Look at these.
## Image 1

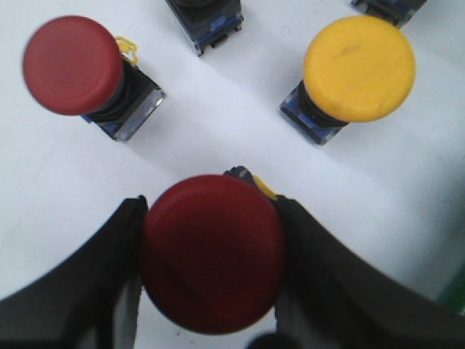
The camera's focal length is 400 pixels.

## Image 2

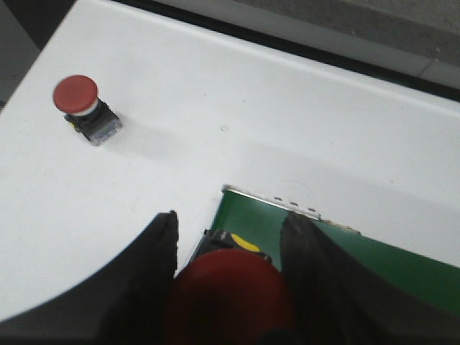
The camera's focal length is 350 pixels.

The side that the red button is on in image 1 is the left.
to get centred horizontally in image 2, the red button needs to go right.
